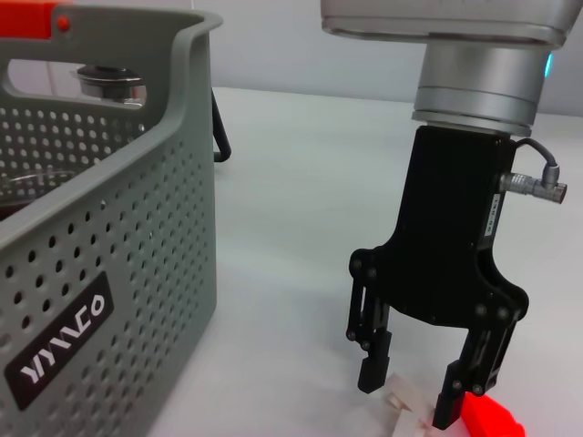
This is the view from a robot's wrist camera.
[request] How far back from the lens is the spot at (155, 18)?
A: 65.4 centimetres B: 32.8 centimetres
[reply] B
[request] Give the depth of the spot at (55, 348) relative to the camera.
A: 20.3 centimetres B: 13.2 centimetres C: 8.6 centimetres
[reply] A
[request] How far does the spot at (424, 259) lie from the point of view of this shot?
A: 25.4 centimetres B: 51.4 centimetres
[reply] A
